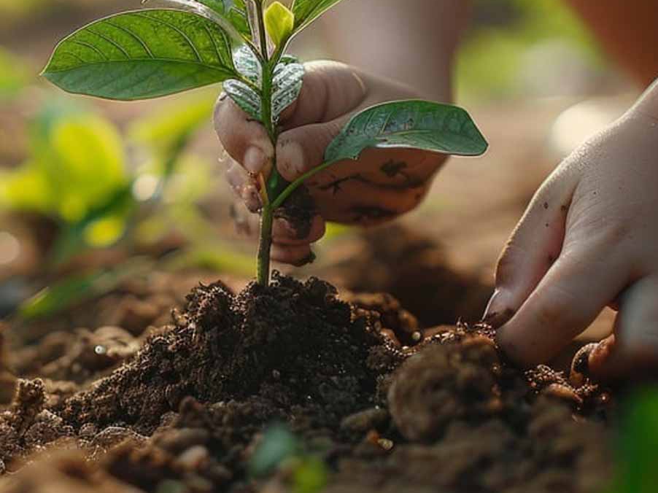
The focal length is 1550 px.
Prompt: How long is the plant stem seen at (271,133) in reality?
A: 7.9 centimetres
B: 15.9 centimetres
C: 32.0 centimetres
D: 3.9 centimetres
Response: A

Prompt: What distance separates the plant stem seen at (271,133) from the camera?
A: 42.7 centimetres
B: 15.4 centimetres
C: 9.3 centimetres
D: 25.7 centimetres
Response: A

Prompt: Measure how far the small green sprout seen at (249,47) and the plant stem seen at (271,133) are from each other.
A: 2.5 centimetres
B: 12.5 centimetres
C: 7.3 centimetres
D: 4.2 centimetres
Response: A

